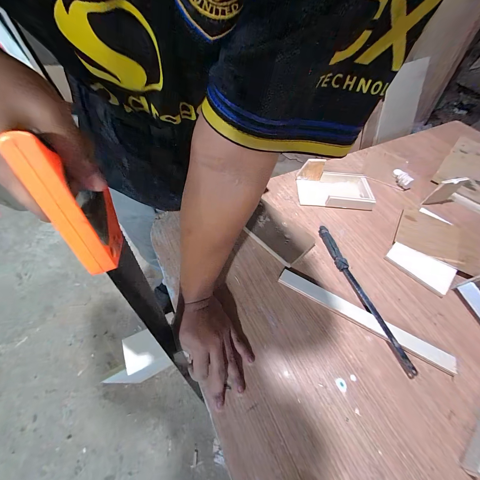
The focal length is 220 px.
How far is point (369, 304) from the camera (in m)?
0.421
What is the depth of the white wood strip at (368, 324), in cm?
40.7
